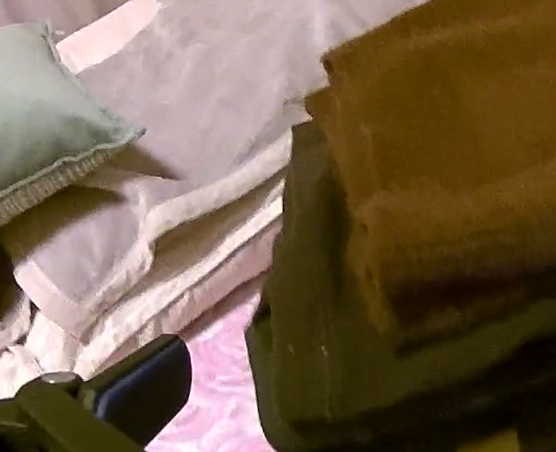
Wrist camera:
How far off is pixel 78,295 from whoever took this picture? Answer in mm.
674 mm
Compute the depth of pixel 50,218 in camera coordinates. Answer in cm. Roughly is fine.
70 cm
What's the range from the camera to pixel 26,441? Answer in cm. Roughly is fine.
9 cm
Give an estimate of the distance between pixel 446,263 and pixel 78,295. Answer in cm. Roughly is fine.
56 cm
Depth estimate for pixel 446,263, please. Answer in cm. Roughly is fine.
19 cm
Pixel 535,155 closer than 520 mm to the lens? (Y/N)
Y
